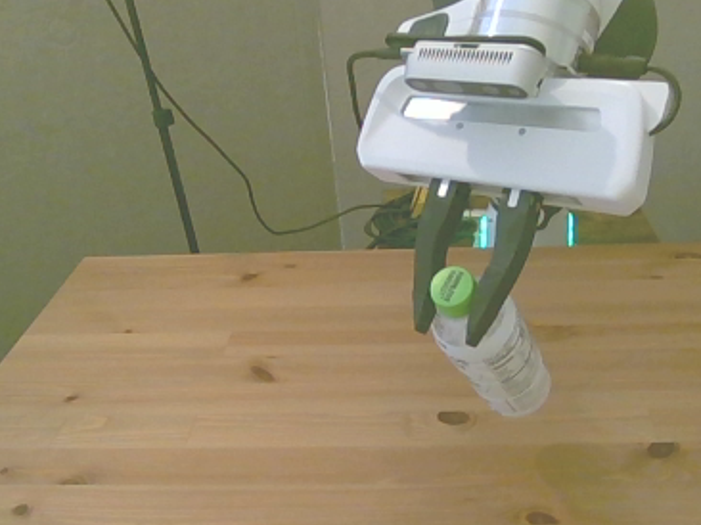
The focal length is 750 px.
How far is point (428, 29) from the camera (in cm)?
49.7
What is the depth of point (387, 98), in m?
0.516
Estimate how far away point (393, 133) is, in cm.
50.9
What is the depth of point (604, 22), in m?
0.562
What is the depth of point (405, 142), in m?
0.503
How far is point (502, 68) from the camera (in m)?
0.467
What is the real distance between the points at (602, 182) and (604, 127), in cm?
3.5
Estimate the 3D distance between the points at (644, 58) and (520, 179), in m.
0.201
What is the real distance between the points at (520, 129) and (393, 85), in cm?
10.2
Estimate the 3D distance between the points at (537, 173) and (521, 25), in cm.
9.1
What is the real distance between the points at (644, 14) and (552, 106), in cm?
17.3
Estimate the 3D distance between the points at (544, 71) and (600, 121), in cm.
5.3
